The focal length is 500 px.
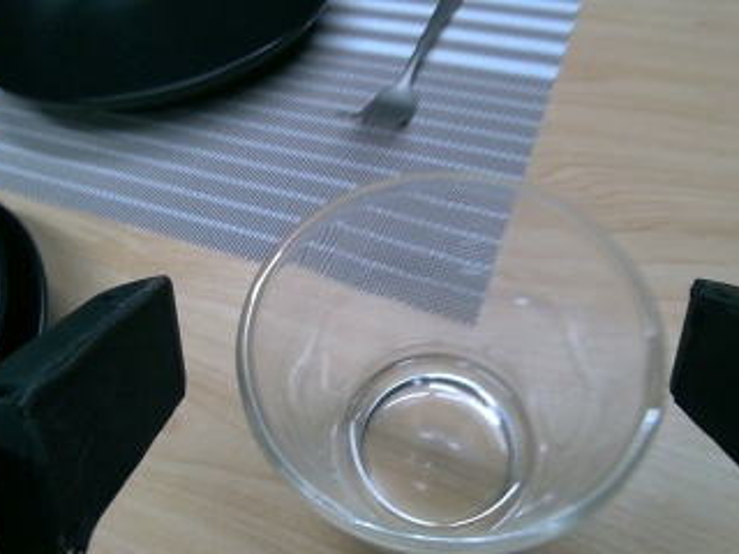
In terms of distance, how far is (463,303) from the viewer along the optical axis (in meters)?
0.186

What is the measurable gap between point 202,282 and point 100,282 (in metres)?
0.044

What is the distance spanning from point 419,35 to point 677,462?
0.821ft

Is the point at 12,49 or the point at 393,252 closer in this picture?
the point at 393,252

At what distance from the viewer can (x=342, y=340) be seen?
0.183 meters

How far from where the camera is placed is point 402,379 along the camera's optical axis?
17.2cm

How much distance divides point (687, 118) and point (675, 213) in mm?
62

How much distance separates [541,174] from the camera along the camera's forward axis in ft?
0.718

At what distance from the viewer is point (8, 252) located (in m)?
0.180

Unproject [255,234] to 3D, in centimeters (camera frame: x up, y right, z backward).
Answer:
(1.8, -4.9, -21.6)

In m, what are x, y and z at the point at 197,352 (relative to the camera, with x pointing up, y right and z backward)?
(-0.028, -0.063, -0.187)

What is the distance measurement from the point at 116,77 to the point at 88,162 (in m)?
0.059

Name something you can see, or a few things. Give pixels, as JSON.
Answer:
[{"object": "empty glass", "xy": [451, 358]}]

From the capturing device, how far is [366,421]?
0.165 metres

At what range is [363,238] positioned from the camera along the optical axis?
8.19 inches

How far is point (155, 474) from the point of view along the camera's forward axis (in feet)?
0.536

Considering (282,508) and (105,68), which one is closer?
(282,508)
